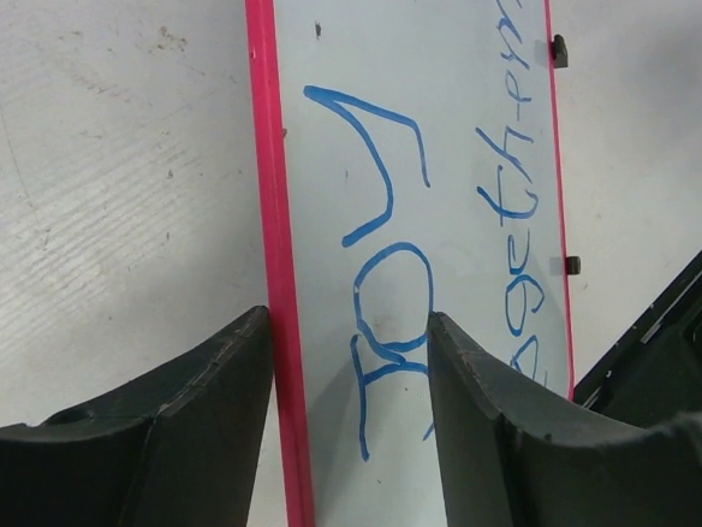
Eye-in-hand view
depth reading for pixel (670, 205) - 43.6 centimetres
measured depth of pixel (340, 307) - 15.6 centimetres
lens-to-pixel (652, 242) distance - 42.8 centimetres
depth of pixel (698, 380) - 44.7 centimetres
pixel (191, 80) depth - 29.3 centimetres
